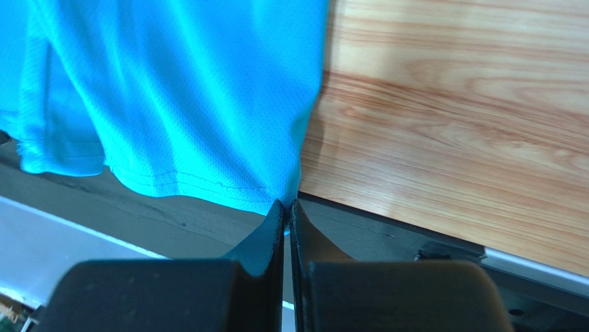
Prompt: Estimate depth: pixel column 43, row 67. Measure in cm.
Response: 14.6 centimeters.

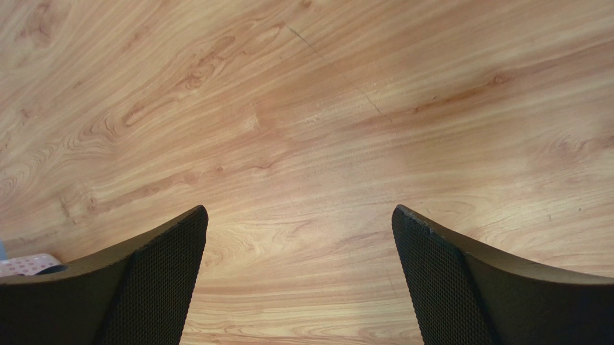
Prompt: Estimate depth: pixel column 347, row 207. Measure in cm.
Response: 27.0 centimeters.

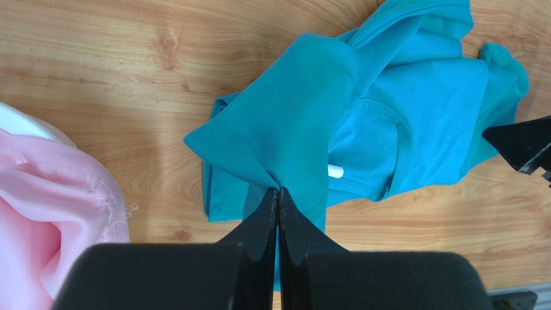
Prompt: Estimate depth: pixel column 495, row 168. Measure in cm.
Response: 39.0 centimeters.

